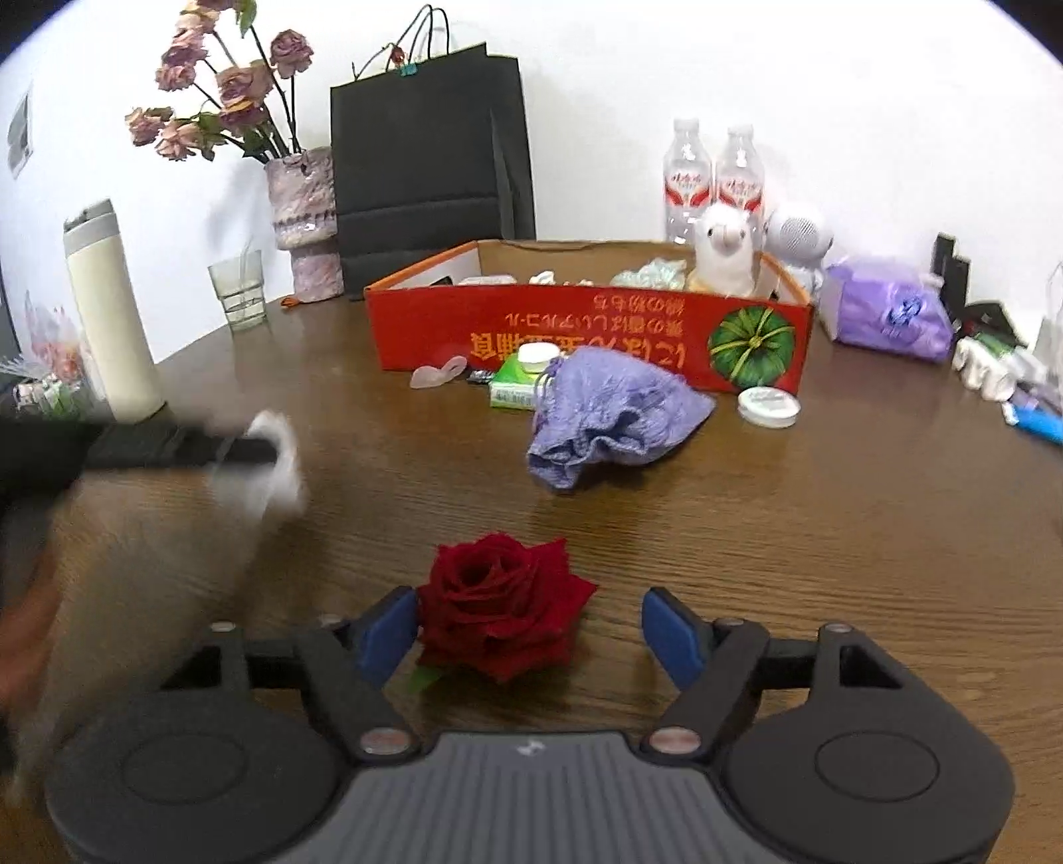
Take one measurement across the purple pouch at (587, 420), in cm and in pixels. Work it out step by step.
Physical size ~ 7.2 cm
Edges: (535, 399), (668, 453)
Size in pixels = sqrt((668 - 535)**2 + (453 - 399)**2) = 144 px
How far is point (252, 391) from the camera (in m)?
0.39
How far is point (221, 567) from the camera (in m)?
0.21
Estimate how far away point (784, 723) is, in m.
0.06
